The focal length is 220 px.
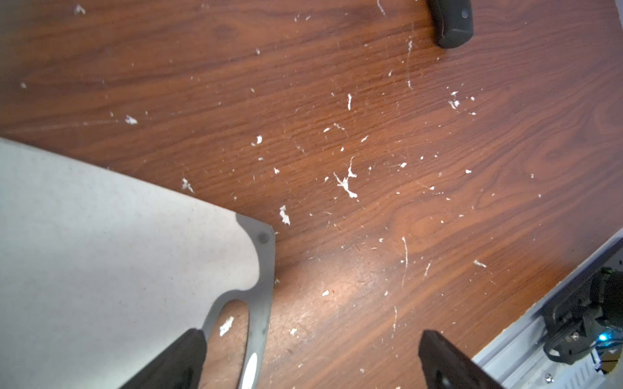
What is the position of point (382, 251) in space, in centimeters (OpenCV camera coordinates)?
(6.1, 3.6, 18.8)

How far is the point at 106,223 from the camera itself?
134 millimetres

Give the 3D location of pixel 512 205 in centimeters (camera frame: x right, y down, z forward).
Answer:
(21.8, -0.2, 23.6)

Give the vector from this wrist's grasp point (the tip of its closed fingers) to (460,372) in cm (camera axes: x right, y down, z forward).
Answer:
(5.0, 0.2, -2.2)

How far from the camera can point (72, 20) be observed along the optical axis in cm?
13.3

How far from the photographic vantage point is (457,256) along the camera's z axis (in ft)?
0.693

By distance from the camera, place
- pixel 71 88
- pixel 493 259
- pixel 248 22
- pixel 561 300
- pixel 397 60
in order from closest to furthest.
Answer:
1. pixel 71 88
2. pixel 248 22
3. pixel 397 60
4. pixel 493 259
5. pixel 561 300

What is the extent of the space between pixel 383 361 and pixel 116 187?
9.12 inches

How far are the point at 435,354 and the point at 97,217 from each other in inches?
7.53

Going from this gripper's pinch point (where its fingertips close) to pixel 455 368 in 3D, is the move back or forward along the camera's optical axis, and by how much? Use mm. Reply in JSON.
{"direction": "back", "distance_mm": 20}

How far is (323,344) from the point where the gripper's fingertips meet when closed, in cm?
9.1

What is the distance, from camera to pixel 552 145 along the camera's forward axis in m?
0.260

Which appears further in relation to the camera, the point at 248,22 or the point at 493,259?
the point at 493,259

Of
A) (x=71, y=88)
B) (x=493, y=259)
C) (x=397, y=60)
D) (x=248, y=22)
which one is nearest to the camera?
(x=71, y=88)

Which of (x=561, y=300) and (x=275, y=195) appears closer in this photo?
(x=275, y=195)

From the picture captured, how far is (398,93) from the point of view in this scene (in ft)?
0.652

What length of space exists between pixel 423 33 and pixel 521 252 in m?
0.237

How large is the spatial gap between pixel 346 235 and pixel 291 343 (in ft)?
0.285

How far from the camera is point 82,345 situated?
12.9cm

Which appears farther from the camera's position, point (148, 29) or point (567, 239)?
point (567, 239)

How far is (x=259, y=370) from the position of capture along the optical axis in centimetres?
15.7

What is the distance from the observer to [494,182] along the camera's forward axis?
0.229 meters

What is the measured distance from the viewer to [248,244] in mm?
156

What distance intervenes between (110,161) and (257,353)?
15.3 cm

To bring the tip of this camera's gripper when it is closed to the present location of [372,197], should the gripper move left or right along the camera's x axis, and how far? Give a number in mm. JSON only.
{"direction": "right", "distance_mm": 52}

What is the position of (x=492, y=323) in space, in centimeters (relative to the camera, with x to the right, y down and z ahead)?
(18.6, 11.1, 22.3)

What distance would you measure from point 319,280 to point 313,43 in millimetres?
178
